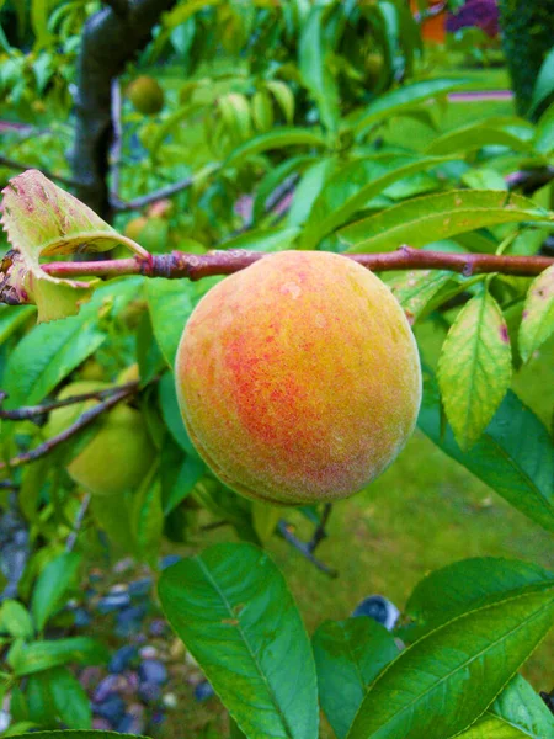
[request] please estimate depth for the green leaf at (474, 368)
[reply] 9.5 in
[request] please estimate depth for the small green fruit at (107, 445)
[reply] 13.3 in
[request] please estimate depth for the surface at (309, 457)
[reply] 9.0 in
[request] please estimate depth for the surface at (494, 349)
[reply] 9.6 in
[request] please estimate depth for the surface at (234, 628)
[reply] 9.9 in
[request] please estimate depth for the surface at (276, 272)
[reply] 9.2 in
